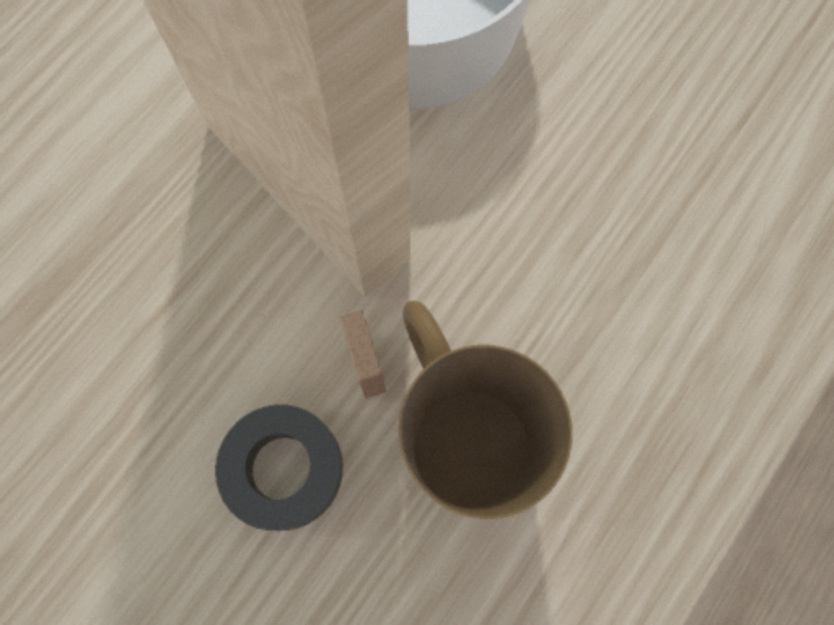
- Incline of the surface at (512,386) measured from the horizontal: 86 degrees
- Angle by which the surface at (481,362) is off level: 87 degrees
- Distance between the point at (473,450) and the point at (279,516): 10.2 cm
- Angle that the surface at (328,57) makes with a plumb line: 0 degrees
